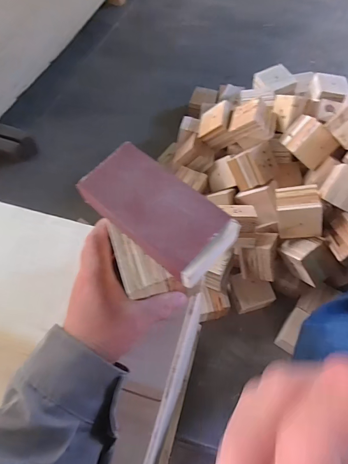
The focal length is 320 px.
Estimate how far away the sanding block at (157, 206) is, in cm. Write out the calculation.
Edges: (101, 162), (216, 260)
Physical size ≈ 14.8 cm
Apparent size = sqrt((216 - 101)^2 + (260 - 162)^2) = 151 px
Depth = focal length * physical size / apparent size = 320 * 14.8 / 151 = 31.4 cm
